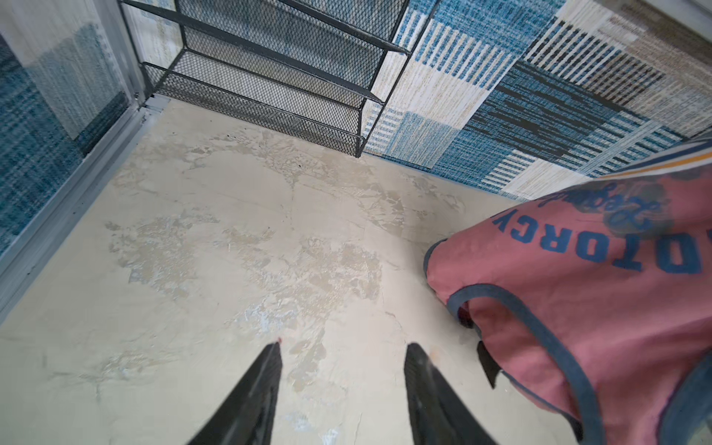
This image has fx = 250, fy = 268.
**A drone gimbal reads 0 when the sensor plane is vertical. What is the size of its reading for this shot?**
53°

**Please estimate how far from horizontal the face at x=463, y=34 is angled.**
89°

